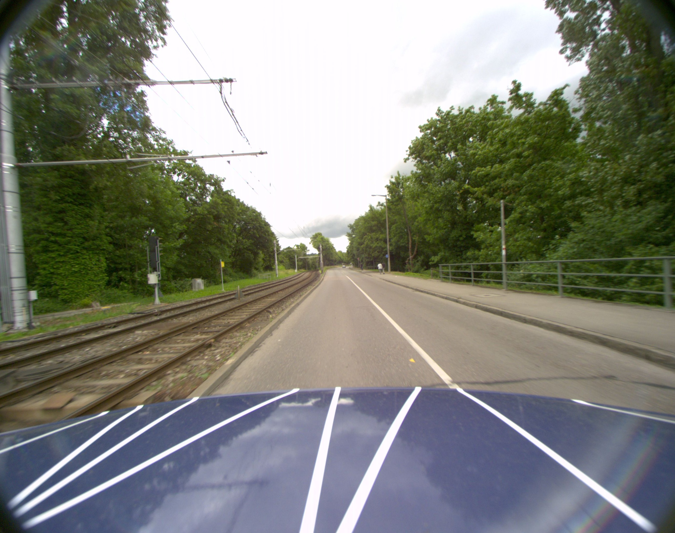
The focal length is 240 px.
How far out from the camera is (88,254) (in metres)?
11.4

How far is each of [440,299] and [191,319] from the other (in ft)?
32.8

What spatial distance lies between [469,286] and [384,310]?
7005mm

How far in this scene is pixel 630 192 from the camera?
9.02 m

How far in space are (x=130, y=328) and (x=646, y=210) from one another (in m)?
17.6

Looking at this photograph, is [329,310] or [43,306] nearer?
[329,310]

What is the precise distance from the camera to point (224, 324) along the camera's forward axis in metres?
7.89

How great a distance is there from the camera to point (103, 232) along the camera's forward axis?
39.9 feet

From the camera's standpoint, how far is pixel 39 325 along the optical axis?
9017 mm

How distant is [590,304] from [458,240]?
1487 centimetres

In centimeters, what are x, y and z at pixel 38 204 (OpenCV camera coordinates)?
(-1271, -271, 1002)

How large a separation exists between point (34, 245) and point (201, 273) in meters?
17.1

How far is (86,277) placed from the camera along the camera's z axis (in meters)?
11.3

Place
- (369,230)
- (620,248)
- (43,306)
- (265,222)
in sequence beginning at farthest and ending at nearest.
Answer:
(369,230) → (265,222) → (43,306) → (620,248)

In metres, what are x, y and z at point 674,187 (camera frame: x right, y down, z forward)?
(13.03, -3.17, 9.21)

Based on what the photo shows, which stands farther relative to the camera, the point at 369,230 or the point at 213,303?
the point at 369,230

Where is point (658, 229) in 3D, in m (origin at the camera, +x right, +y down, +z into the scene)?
(11.68, -1.45, 8.67)

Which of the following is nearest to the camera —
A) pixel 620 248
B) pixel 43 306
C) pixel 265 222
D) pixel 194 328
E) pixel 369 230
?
pixel 194 328

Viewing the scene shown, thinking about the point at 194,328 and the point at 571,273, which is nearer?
the point at 194,328

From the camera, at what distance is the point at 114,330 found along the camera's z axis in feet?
25.6

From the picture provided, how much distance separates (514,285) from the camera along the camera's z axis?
11742 mm

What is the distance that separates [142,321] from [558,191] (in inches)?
751

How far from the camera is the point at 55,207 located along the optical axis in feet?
33.9
